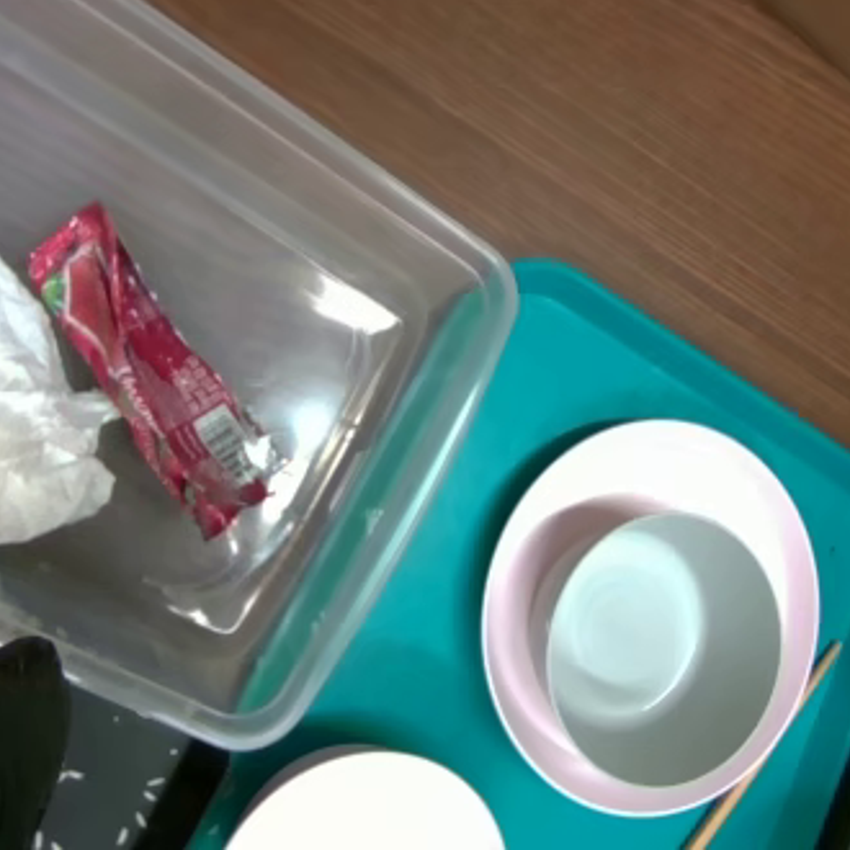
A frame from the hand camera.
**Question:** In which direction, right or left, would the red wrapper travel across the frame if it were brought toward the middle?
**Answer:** right

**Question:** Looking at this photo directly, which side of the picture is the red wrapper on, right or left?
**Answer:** left

